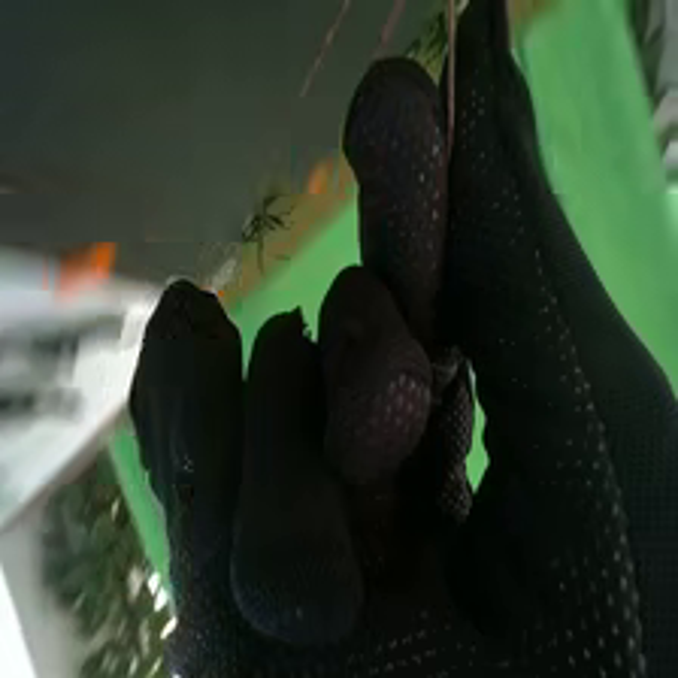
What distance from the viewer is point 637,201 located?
111.4 cm

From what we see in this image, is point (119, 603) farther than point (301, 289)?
Yes

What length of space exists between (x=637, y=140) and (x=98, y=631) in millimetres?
3456

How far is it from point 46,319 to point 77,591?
3.01 m

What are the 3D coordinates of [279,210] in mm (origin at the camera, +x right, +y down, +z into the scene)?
(-56, -65, 311)

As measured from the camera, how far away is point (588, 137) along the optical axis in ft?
3.69

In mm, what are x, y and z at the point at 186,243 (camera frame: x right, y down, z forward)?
(-106, -36, 232)

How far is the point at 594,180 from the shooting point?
1.12 meters

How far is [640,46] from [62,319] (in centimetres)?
315.7

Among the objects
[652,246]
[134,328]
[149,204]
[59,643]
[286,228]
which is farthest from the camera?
[59,643]

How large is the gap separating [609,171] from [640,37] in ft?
5.74

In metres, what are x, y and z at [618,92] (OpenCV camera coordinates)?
(0.911, -0.453, 1.116)

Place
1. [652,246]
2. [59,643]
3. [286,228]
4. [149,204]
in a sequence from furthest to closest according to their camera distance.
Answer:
1. [59,643]
2. [652,246]
3. [286,228]
4. [149,204]

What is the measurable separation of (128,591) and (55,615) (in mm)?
432

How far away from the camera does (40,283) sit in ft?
0.52

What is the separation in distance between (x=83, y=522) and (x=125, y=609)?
518 millimetres

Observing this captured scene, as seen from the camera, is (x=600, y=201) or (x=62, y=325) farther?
(x=600, y=201)

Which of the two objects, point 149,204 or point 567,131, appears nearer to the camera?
point 149,204

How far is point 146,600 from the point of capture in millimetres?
2696

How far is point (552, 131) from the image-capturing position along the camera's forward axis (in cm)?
112.8

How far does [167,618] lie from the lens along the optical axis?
108.53 inches

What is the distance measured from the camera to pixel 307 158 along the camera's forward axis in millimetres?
279

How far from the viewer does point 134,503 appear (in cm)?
125.6
